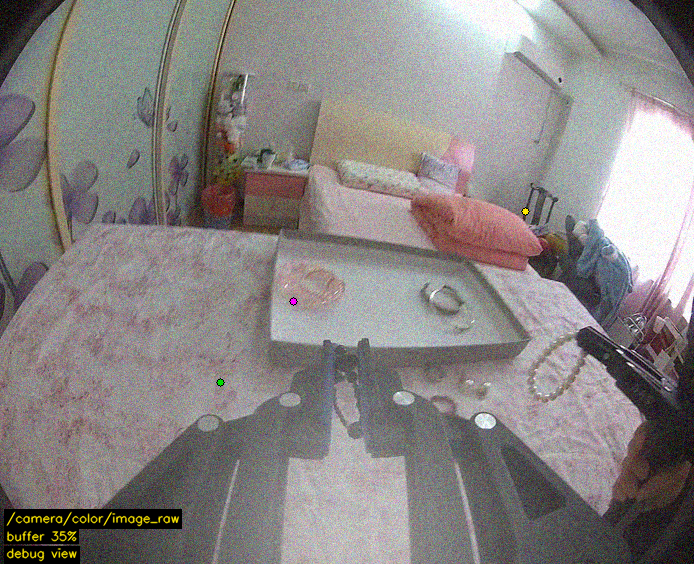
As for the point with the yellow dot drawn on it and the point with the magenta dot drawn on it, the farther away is the point with the yellow dot drawn on it.
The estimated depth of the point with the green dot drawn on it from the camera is 20.0 centimeters.
